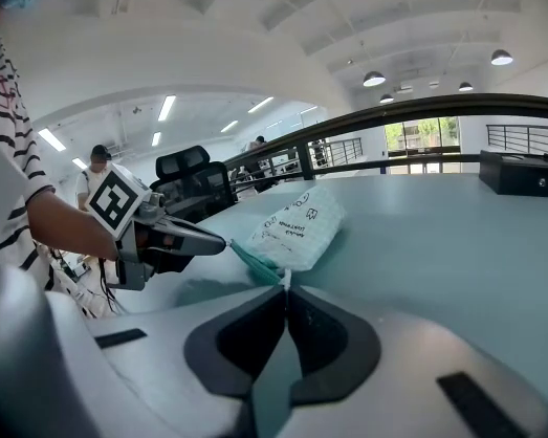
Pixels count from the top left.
Question: Is point (313,255) more distant from the camera than 100 mm? Return a boolean.
Answer: True

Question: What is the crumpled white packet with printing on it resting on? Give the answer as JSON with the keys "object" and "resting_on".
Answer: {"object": "white packet", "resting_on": "table"}

Question: Next, the distance between the pouch at (300,224) and point (419,219). Measure in mm. Tell me briefly.
Answer: About 220 mm apart.

Question: Could you estimate how far the pouch at (300,224) is from the camera, in mm? Tell me briefly.
Answer: The pouch at (300,224) sits about 221 mm away.

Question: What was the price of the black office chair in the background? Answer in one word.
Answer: Unknown

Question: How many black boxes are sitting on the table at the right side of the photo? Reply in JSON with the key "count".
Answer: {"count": 1}

